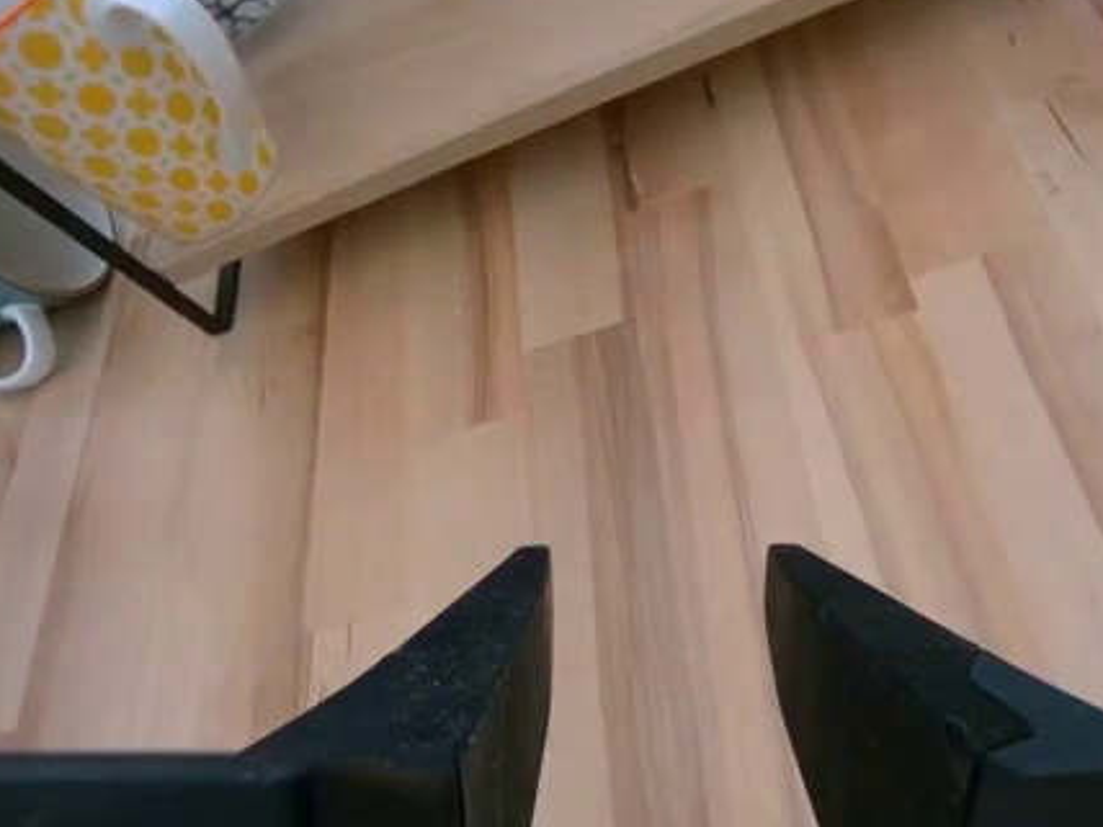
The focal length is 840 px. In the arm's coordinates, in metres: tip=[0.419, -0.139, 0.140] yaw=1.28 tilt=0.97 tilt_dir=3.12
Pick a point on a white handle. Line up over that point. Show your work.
White handle: pixel (24, 313)
Where the gripper would land: (818, 762)
Offset right in the picture ≈ -0.355 m
Offset up in the picture ≈ 0.229 m
Picture right, in the arm's axes = (cos(yaw), sin(yaw)) = (cos(1.28), sin(1.28)) = (0.287, 0.958)
Picture up, in the arm's axes = (-sin(yaw), cos(yaw)) = (-0.958, 0.287)
Move = offset right * picture right + offset up * picture up = -0.355 * (0.287, 0.958) + 0.229 * (-0.958, 0.287) = (-0.321, -0.274) m
Target = tip + move = (0.419, -0.139) + (-0.321, -0.274) = (0.098, -0.413) m
Distance to move = sqrt((-0.321)^2 + (-0.274)^2) = 0.422 m
Lined up before moving (within 0.02 m)? 0.422 >= 0.02, so no
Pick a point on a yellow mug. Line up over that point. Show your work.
Yellow mug: pixel (76, 50)
Where the gripper would land: (818, 762)
Offset right in the picture ≈ -0.188 m
Offset up in the picture ≈ 0.207 m
Picture right, in the arm's axes = (cos(yaw), sin(yaw)) = (cos(1.28), sin(1.28)) = (0.287, 0.958)
Picture up, in the arm's axes = (-sin(yaw), cos(yaw)) = (-0.958, 0.287)
Move = offset right * picture right + offset up * picture up = -0.188 * (0.287, 0.958) + 0.207 * (-0.958, 0.287) = (-0.252, -0.121) m
Target = tip + move = (0.419, -0.139) + (-0.252, -0.121) = (0.167, -0.260) m
Distance to move = sqrt((-0.252)^2 + (-0.121)^2) = 0.280 m
Lined up before moving (within 0.02 m)? 0.280 >= 0.02, so no
